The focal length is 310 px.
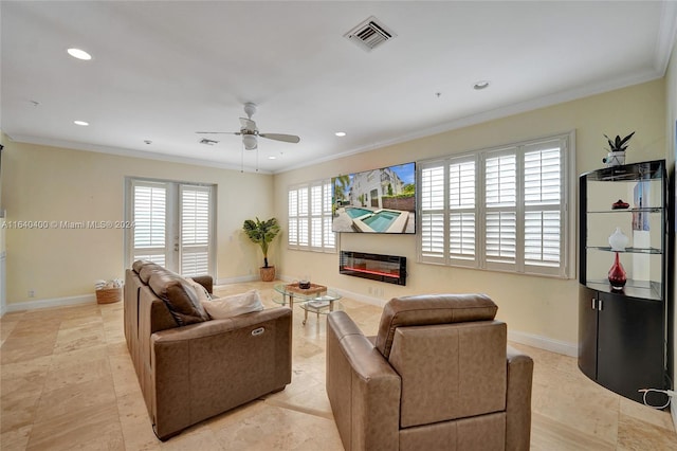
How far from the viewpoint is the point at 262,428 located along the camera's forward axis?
2061 millimetres

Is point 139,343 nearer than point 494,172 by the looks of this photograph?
Yes

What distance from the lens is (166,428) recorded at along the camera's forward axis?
6.30 feet

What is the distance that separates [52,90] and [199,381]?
3.42m

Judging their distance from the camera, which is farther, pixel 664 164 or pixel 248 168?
pixel 248 168

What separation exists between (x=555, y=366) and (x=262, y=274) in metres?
5.73

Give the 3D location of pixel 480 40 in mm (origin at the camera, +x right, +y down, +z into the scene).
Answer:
(1094, -1420, 2348)

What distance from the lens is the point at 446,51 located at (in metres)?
2.49

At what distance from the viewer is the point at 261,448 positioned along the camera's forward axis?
1877 mm

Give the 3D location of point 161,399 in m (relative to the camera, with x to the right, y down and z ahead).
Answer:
(-1.10, 1.08, 1.89)

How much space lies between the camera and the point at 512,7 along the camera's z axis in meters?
2.00

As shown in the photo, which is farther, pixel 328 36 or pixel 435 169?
pixel 435 169

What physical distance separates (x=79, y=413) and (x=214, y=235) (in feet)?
15.9

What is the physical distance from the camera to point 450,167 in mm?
4199

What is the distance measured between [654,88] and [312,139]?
396cm

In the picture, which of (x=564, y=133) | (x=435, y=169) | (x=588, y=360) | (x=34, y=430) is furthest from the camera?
(x=435, y=169)

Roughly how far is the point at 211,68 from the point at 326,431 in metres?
3.08

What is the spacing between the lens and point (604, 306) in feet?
8.35

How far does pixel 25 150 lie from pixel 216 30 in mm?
4763

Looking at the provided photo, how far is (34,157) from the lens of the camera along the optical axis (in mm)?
4844

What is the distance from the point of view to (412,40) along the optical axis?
2.36 meters

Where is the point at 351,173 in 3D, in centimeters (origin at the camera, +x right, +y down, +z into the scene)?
(24, -97, 563)

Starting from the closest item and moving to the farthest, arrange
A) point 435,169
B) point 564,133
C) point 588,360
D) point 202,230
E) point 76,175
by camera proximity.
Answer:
point 588,360
point 564,133
point 435,169
point 76,175
point 202,230
